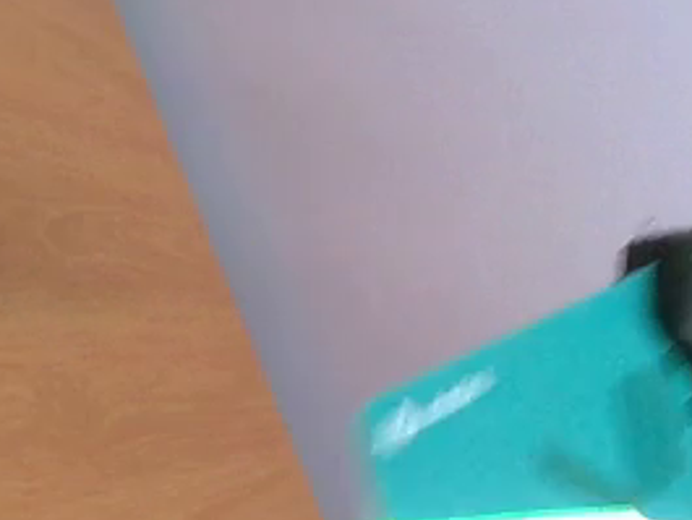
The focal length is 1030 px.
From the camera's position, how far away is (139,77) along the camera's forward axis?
81.8cm

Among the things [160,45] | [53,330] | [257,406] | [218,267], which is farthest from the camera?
[160,45]

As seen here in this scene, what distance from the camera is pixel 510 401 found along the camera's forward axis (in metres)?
0.13

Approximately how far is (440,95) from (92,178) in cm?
27.4

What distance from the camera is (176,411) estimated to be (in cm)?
63.5

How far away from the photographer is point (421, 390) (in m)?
0.12

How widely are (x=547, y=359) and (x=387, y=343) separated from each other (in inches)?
25.93

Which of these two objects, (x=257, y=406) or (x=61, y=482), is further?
(x=257, y=406)

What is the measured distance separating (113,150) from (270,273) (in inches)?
6.58

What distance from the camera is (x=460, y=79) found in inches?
31.09

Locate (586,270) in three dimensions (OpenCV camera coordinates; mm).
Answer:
(175, 8, 743)

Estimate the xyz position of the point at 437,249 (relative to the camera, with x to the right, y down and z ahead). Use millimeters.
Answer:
(70, -7, 782)

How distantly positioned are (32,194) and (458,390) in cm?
52.4

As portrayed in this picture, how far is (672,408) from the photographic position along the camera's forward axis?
15.0cm

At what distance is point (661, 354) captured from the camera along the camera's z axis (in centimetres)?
14.9

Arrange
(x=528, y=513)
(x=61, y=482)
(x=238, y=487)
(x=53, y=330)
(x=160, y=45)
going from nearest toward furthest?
(x=528, y=513)
(x=61, y=482)
(x=53, y=330)
(x=238, y=487)
(x=160, y=45)

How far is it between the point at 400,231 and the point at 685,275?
25.45 inches

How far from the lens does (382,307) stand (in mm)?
792

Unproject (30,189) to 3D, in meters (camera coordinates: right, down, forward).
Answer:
(-0.183, -0.040, 0.604)

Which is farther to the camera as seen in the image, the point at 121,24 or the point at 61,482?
the point at 121,24

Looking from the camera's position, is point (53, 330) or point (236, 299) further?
point (236, 299)

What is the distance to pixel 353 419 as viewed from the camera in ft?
2.60

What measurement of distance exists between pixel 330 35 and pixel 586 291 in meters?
0.29
